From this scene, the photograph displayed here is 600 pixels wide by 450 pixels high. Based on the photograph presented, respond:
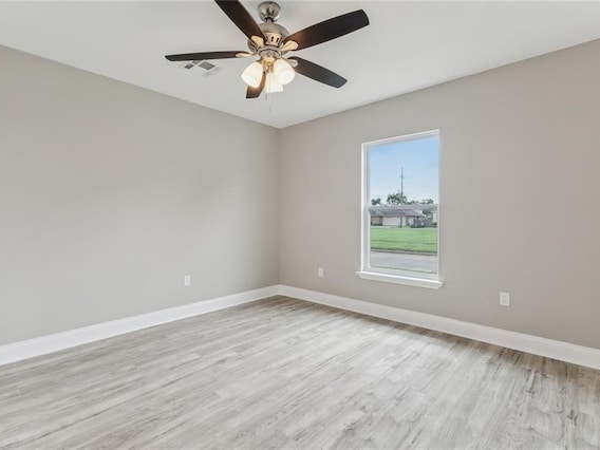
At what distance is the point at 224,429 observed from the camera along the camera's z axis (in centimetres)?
177

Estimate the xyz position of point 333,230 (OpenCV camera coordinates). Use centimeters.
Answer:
(47, 8, 436)

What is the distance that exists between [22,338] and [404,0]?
402 centimetres

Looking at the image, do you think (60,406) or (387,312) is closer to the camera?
(60,406)

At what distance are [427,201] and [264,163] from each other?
2.46m

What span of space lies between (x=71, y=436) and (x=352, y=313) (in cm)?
302

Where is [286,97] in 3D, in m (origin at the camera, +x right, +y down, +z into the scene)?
(-0.16, -1.52, 3.68)

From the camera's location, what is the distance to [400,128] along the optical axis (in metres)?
3.67

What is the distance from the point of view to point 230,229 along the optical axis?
4.33 metres

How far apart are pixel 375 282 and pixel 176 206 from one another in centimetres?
263

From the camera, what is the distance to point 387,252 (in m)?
3.97

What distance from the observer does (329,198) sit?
14.5 ft

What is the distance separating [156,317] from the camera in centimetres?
352

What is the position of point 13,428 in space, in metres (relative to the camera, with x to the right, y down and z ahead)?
(-1.66, 1.18, 1.76)

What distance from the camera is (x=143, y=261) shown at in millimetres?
3435

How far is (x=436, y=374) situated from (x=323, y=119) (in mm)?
3423

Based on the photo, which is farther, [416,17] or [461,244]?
[461,244]

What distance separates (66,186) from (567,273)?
457 cm

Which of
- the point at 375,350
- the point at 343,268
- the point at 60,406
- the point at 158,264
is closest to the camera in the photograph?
the point at 60,406

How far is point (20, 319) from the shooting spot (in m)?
2.64

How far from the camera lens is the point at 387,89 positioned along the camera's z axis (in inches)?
136

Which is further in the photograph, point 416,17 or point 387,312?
point 387,312

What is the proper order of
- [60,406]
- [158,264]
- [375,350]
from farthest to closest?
[158,264] > [375,350] > [60,406]
